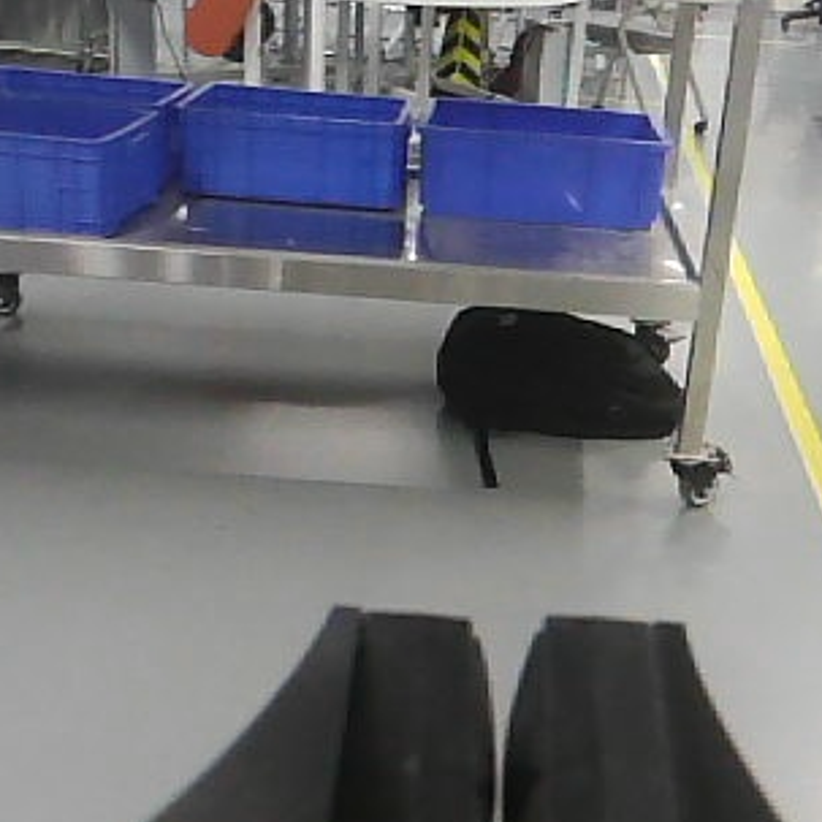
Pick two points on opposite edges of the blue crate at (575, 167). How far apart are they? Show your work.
Actual span ≈ 41.0 cm
Edge pixels: (424, 155), (662, 174)
Apparent span = sqrt((662 - 424)^2 + (174 - 155)^2) = 239 px
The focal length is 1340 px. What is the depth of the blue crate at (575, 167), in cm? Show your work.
Distance = focal length * actual span / apparent span = 1340 * 41.0 / 239 = 229.9 cm
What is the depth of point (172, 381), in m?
2.488
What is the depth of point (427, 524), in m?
2.070
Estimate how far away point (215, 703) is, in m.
1.631
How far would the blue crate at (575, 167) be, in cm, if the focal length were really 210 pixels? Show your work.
Distance = focal length * actual span / apparent span = 210 * 41.0 / 239 = 36.0 cm
